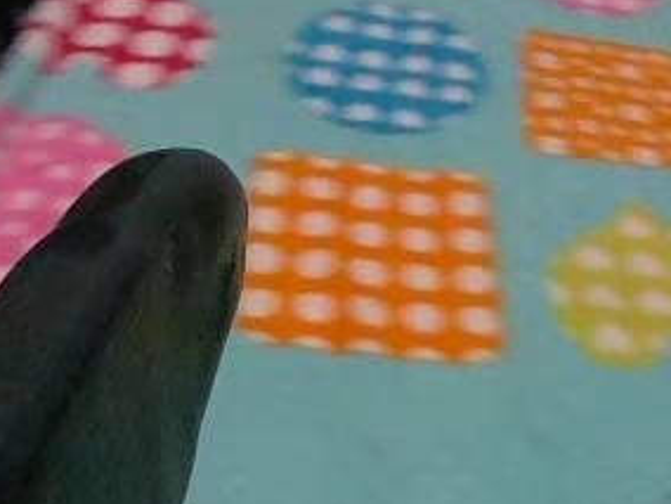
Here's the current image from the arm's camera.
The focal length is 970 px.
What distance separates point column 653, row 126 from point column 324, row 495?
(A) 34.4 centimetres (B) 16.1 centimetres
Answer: (A) 34.4 centimetres
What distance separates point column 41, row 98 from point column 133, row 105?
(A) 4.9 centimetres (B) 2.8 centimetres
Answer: (A) 4.9 centimetres
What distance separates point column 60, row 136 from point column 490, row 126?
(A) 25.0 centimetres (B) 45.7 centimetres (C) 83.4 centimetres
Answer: (A) 25.0 centimetres
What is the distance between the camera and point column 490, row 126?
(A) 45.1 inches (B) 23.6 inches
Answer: (B) 23.6 inches
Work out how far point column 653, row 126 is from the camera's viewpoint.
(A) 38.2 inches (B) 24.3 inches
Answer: (B) 24.3 inches
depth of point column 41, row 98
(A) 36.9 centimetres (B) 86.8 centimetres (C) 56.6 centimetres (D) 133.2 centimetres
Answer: (C) 56.6 centimetres
